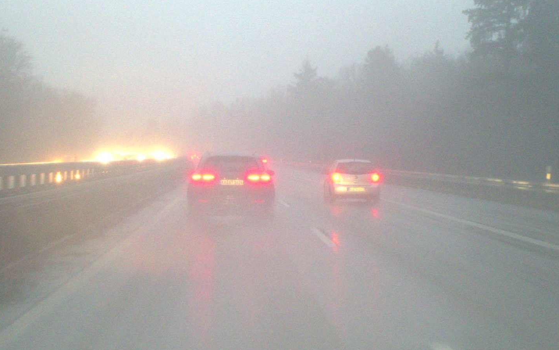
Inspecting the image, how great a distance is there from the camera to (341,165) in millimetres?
41419

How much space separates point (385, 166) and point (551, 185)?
5.26 m

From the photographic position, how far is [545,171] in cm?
4197

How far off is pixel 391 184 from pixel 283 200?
14.9 metres

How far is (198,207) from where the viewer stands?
2683 cm

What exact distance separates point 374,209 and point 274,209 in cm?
1477

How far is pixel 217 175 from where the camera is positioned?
26983mm

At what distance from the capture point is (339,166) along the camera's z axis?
41.5 metres

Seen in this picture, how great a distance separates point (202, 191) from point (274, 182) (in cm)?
146

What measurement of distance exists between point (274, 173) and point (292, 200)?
65 cm

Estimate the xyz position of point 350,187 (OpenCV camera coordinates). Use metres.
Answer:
(2.19, 0.39, 41.49)

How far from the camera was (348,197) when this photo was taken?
41492mm

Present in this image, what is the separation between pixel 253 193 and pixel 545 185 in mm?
17310

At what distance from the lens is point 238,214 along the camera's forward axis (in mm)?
26955

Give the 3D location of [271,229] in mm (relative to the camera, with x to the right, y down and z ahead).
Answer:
(-171, 1094, 27006)

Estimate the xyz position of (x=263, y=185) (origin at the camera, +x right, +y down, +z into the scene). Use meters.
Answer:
(-0.33, 0.20, 26.98)

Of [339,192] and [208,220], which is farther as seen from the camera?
[339,192]

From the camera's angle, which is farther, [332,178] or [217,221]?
[332,178]

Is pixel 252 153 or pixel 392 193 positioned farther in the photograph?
pixel 392 193

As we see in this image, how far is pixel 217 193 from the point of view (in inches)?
1061

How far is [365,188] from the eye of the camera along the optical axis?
1629 inches
